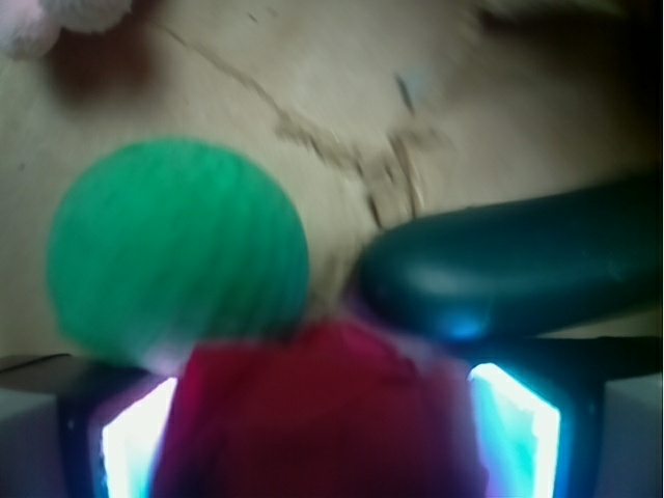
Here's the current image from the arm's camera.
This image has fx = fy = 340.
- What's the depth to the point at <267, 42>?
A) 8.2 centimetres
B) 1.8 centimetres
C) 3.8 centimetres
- A
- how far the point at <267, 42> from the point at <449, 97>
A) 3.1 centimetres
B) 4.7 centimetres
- B
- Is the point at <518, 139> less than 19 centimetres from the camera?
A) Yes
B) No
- A
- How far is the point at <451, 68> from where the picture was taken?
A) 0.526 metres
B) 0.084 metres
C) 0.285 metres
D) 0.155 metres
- B
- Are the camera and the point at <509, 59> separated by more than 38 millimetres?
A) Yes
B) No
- A
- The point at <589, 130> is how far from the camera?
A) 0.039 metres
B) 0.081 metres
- B
